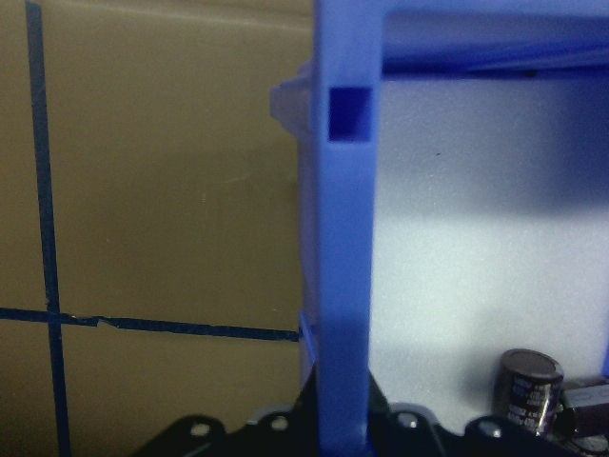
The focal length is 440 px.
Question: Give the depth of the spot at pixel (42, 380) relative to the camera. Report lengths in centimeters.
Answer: ~37.1 centimeters

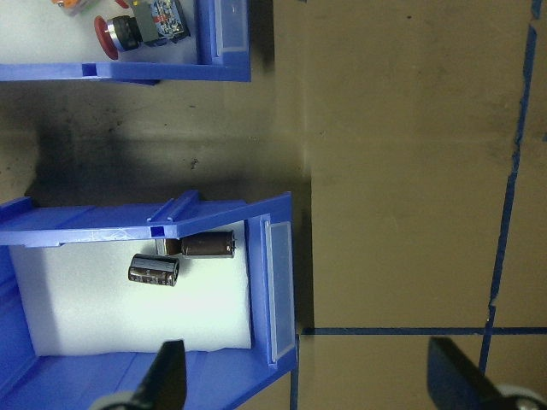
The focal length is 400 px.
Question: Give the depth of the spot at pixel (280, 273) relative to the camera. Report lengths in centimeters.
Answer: ~40.8 centimeters

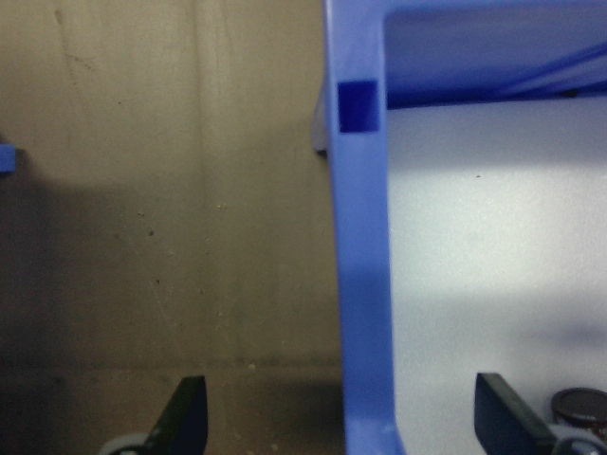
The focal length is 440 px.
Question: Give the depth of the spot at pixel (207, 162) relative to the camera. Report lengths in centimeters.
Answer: ~22.3 centimeters

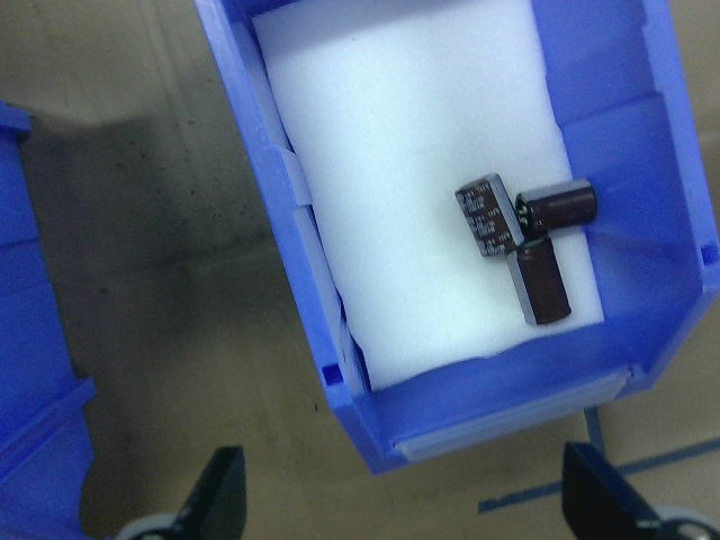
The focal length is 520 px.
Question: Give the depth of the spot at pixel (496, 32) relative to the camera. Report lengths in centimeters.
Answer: ~33.5 centimeters

